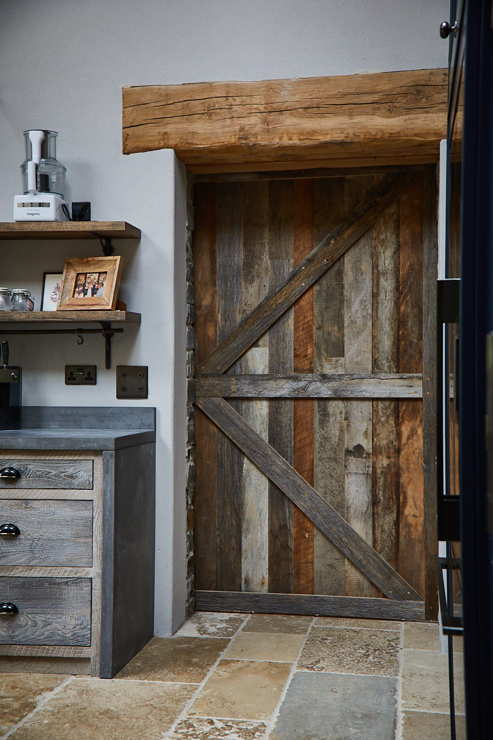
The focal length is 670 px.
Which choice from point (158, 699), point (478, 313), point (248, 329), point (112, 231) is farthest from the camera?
point (248, 329)

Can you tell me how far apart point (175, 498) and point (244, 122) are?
5.28ft

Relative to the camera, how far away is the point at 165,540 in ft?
9.23

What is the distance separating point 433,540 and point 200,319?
57.2 inches

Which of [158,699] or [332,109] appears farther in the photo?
[332,109]

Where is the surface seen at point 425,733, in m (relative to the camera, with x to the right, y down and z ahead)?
(0.52, 1.06, 1.95)

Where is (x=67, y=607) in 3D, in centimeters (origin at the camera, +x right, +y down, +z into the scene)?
(-63, 84, 236)

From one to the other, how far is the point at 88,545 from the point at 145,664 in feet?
1.67

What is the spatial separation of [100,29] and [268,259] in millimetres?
1235

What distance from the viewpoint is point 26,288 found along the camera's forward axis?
116 inches

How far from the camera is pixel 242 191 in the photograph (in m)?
3.13

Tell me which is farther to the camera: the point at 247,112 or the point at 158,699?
the point at 247,112

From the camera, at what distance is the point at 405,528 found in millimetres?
2988

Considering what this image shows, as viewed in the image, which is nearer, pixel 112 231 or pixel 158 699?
pixel 158 699

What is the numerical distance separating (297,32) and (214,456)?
1.89 metres

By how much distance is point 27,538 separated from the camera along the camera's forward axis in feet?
7.88

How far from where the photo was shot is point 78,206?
9.27 ft

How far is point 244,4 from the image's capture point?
2812 mm

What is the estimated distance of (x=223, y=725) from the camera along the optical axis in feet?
6.55

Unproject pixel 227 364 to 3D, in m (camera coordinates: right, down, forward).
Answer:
(-0.09, -0.03, 3.13)

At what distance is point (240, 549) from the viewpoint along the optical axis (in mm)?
3133

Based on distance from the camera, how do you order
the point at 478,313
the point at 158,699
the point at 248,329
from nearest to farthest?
1. the point at 478,313
2. the point at 158,699
3. the point at 248,329

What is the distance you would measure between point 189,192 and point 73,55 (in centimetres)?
77
